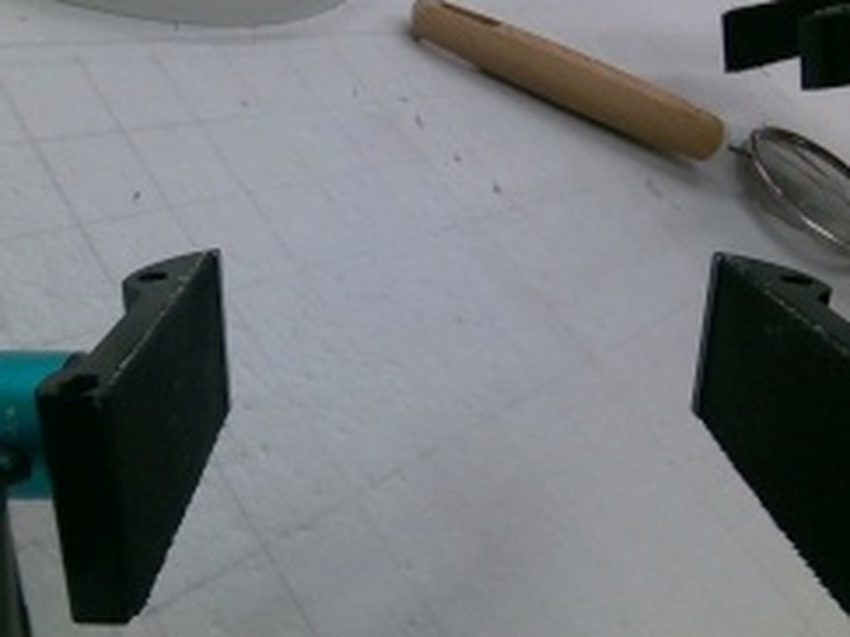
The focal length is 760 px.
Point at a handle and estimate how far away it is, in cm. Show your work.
Location: (596, 89)
Edge pixels: (415, 11), (720, 144)
Size in the image = √((720 - 415)² + (144 - 11)²) = 333 px
Real size ≈ 12.0 cm
Depth = focal length × real size / size in the image = 760 × 12.0 / 333 = 27.4 cm
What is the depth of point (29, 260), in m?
0.139
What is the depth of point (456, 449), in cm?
15.4
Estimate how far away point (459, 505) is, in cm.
14.6
